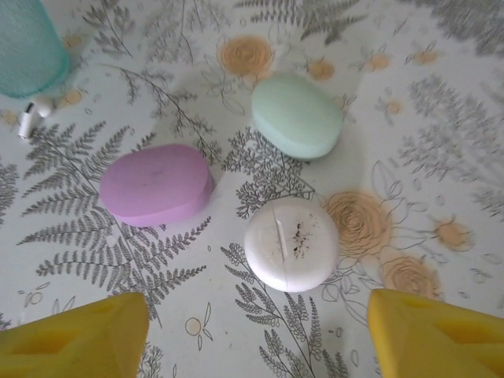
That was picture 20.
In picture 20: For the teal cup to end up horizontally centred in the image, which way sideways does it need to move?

Right

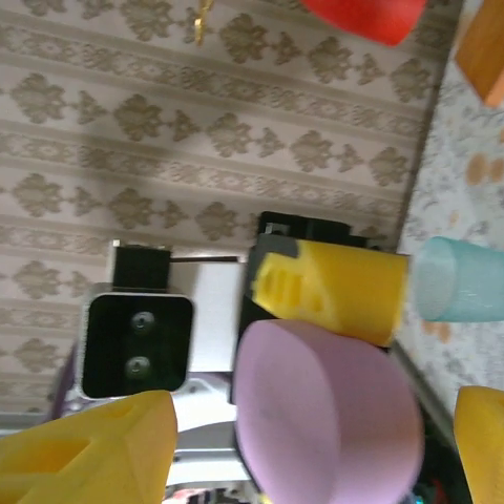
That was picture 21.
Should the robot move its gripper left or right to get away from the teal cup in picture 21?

Left

